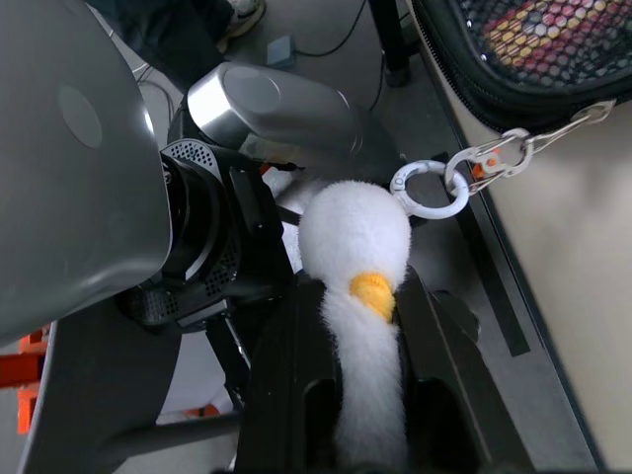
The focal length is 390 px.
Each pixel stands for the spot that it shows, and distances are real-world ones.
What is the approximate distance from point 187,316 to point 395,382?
21.0 cm

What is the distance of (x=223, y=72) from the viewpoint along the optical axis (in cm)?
31.1

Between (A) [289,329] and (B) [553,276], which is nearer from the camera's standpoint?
(A) [289,329]

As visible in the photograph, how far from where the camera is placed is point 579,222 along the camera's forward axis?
16.8 cm

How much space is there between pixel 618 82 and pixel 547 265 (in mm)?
77

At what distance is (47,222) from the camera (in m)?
0.105

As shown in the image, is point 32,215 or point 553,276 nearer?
point 32,215

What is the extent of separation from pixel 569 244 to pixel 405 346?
0.143 m

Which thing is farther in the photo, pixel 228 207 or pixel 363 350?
pixel 228 207

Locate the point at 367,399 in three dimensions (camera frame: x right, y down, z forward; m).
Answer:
(0.009, 0.026, 0.062)

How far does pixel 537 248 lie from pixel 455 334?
13.4cm

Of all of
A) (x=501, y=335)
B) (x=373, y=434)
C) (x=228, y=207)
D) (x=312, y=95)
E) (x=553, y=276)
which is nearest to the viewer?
(x=373, y=434)

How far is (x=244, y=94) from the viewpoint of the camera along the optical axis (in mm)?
312

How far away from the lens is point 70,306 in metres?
0.117

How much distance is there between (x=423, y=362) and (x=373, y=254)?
0.074ft

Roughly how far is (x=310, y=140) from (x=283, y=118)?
47 mm

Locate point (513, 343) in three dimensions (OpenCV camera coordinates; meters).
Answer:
(0.405, 0.212, 0.770)

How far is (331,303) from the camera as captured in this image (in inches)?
2.81

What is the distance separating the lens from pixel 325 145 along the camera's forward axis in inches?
15.57

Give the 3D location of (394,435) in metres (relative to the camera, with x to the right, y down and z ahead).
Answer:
(0.013, 0.032, 0.062)

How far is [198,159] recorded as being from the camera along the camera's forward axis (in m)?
0.257

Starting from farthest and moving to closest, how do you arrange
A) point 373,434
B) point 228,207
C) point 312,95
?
point 312,95 → point 228,207 → point 373,434

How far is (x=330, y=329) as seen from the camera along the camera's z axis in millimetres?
68
